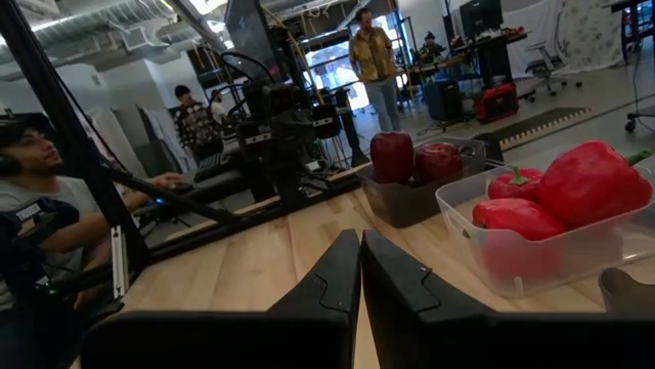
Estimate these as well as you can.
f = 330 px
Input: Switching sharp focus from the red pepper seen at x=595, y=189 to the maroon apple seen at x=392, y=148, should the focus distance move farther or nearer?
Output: farther
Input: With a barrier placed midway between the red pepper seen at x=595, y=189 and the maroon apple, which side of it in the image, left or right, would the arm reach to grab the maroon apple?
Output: left
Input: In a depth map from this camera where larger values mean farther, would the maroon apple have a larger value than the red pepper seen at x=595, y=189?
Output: yes
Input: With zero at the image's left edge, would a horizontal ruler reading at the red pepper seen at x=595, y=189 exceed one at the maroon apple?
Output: yes
